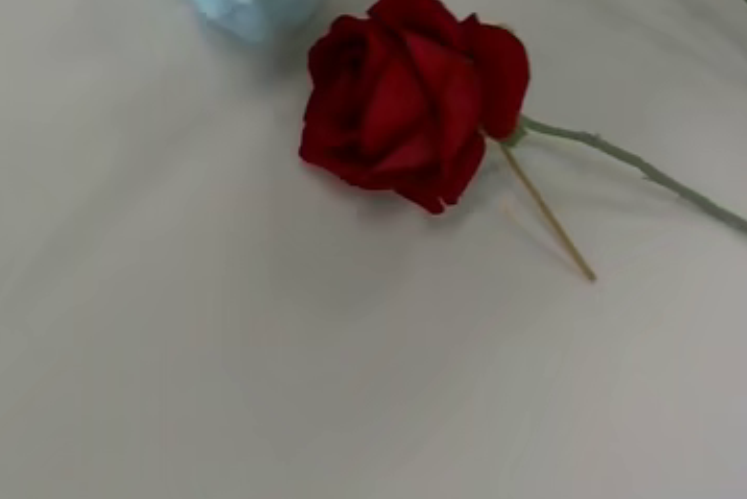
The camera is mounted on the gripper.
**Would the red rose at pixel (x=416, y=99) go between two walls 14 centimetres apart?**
yes

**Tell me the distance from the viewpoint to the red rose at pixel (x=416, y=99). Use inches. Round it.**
13 inches from the camera.

